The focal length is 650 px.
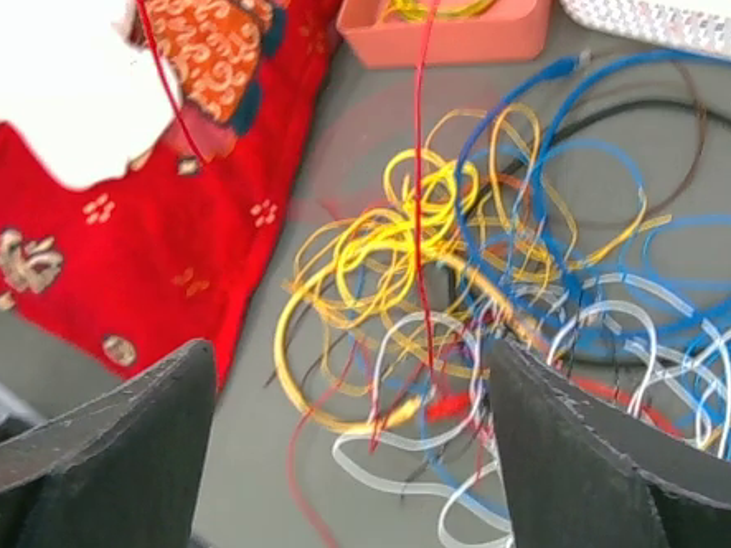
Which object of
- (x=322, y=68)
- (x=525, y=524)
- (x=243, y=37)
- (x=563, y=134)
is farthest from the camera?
(x=322, y=68)

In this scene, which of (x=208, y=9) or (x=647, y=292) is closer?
(x=647, y=292)

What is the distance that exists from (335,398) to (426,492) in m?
0.105

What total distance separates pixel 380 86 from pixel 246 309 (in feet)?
0.818

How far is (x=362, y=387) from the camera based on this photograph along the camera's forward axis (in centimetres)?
51.9

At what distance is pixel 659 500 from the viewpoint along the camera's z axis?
2.62 inches

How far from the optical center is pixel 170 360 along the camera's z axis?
12.5cm

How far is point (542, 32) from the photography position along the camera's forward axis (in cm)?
54.8

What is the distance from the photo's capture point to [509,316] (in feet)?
1.563

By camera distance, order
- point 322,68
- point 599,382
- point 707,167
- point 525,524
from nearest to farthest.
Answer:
1. point 525,524
2. point 599,382
3. point 707,167
4. point 322,68

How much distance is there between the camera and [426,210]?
0.533m

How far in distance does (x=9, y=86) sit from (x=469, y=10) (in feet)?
1.333

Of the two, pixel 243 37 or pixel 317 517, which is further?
pixel 243 37

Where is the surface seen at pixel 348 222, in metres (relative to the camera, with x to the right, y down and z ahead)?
(-0.015, -0.047, 0.581)

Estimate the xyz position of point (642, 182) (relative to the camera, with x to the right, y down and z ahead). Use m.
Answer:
(0.212, -0.070, 0.492)

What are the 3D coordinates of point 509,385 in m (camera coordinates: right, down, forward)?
(0.029, 0.022, 0.130)

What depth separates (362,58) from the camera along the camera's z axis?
0.624 metres

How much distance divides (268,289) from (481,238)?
7.86 inches

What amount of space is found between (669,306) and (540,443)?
1.269 ft

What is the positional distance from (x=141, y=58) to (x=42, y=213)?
0.156 metres

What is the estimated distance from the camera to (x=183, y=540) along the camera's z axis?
0.122 m

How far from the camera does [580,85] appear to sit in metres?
0.538

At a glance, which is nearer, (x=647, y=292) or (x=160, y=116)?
(x=647, y=292)
